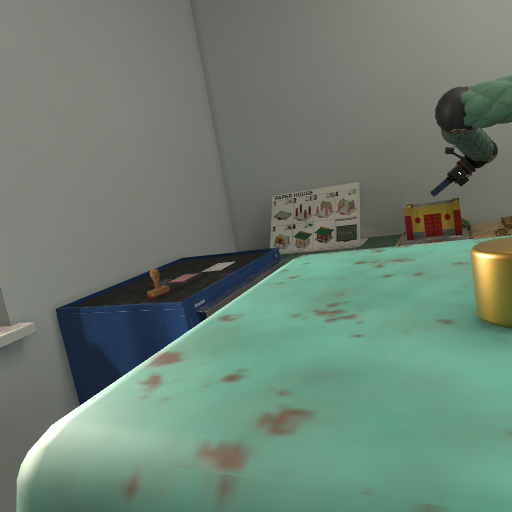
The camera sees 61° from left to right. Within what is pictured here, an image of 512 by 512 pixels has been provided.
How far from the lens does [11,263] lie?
119.0 cm

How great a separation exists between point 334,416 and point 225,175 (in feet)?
7.35

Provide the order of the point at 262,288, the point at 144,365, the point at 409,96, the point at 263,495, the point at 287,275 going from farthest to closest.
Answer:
the point at 409,96 → the point at 287,275 → the point at 262,288 → the point at 144,365 → the point at 263,495

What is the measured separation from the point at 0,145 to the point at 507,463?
54.33 inches

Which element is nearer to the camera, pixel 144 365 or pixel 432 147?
pixel 144 365

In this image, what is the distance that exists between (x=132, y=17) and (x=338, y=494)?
79.04 inches

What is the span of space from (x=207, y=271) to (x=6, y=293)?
61.1cm

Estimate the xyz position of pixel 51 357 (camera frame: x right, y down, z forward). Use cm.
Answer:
(-59.8, 29.7, 127.7)

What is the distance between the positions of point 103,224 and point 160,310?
0.53 meters

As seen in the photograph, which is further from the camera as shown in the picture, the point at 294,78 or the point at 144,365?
the point at 294,78

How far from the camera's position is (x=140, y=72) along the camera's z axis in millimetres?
1763

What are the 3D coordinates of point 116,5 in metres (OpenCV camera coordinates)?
(-0.533, -0.958, 1.668)

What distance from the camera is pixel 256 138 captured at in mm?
2178

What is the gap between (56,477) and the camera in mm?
115

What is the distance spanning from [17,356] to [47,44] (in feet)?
3.12

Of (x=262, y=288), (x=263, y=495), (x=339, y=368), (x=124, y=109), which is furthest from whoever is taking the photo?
(x=124, y=109)

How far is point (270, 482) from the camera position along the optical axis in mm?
92

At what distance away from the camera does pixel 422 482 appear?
0.08 m

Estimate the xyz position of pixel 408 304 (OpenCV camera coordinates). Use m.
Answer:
(0.062, 0.020, 0.178)

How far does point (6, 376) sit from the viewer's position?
1.15 meters

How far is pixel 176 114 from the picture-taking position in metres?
1.97

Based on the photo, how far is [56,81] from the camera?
1.38 meters
